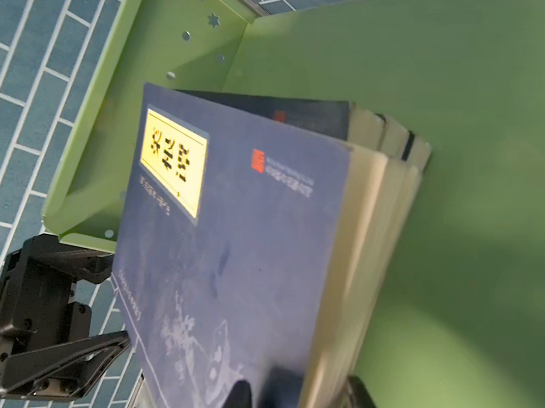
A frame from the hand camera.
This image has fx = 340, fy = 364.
With zero at the image's left edge, would a horizontal ruler reading at the yellow label @ (172,151) exceed one at the shelved navy book @ (267,210)?
A: yes
B: no
B: no
Are both of these false from the camera's view: 'the yellow label @ (172,151) is right of the gripper' and 'the gripper is left of the yellow label @ (172,151)'?
A: no
B: yes
B: yes
Suppose a laser rangefinder on the camera measures both. Which reflection returns sooner, the yellow label @ (172,151) or the shelved navy book @ (267,210)?
A: the shelved navy book
B: the yellow label
A: the shelved navy book
